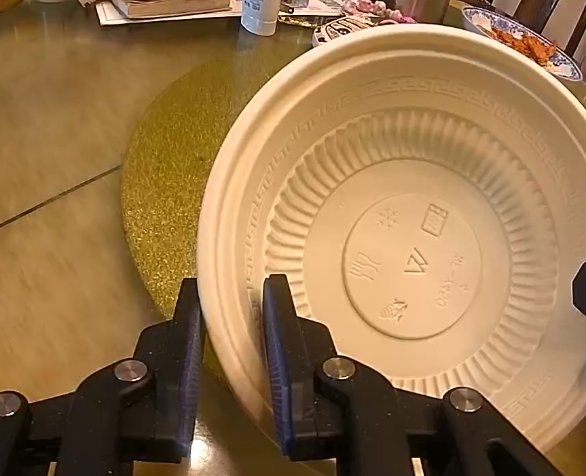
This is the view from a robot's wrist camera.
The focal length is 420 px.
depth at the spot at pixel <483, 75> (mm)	132
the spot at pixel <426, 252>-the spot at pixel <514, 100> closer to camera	spot at pixel <514, 100>
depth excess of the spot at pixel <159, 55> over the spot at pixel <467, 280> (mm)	156
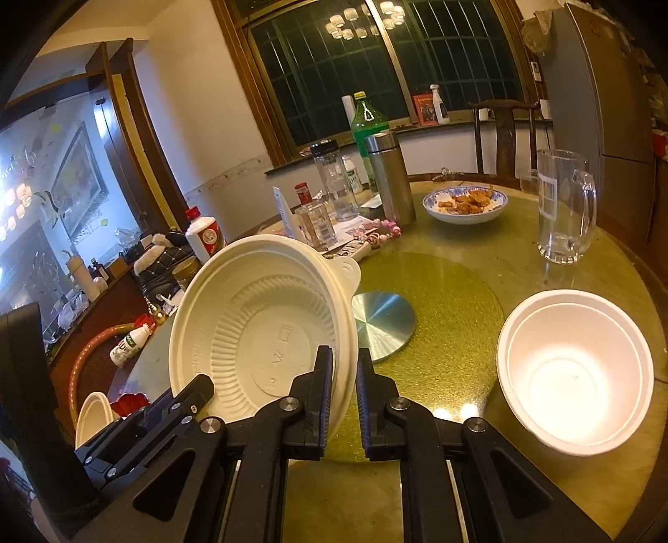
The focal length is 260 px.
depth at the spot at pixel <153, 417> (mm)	119
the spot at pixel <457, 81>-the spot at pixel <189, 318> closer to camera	spot at pixel <189, 318>
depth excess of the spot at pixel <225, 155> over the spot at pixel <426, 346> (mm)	1242
